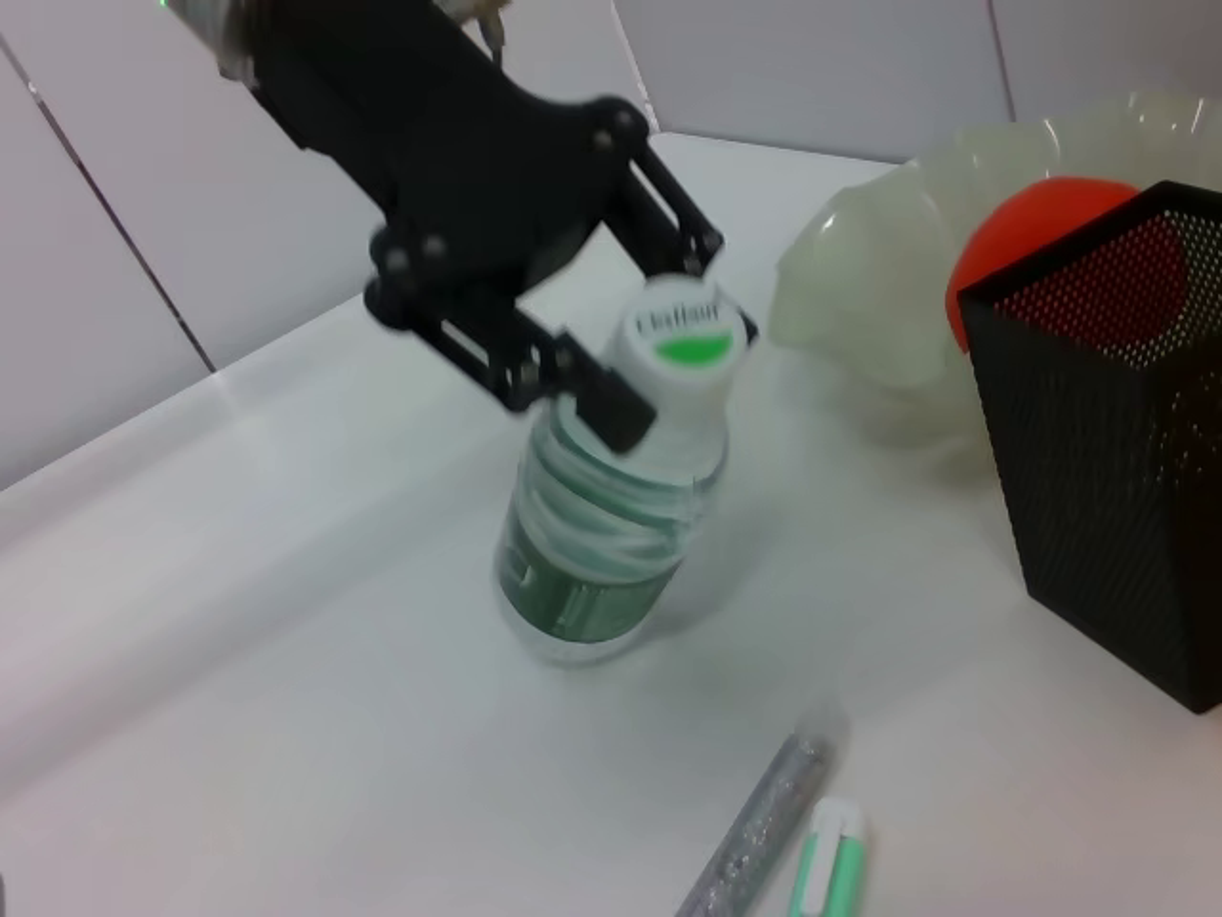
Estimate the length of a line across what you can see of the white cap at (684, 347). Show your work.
Actual span: about 3.3 cm
Endpoints: (621, 322), (736, 368)
Span in pixels = sqrt((736 - 621)^2 + (368 - 322)^2) = 124 px
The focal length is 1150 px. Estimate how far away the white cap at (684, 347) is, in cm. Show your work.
Distance from the camera = focal length * actual span / span in pixels = 1150 * 3.3 / 124 = 30.6 cm
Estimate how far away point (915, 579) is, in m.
0.393
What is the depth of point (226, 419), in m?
0.763
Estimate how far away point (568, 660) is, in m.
0.422
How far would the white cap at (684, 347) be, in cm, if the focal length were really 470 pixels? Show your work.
Distance from the camera = focal length * actual span / span in pixels = 470 * 3.3 / 124 = 12.5 cm
